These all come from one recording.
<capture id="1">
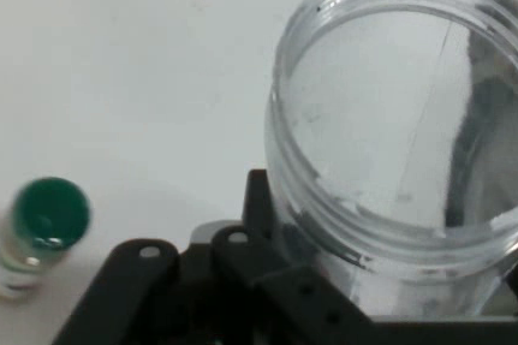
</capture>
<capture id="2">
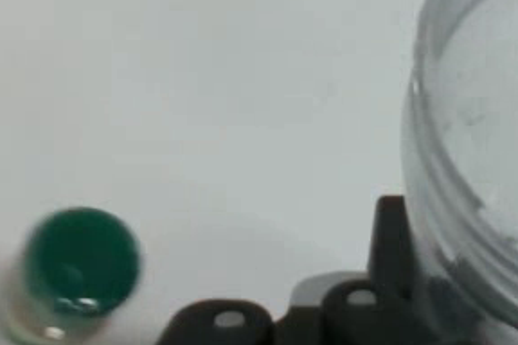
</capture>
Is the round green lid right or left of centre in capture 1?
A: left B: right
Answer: A
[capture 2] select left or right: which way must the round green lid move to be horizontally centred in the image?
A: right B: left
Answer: A
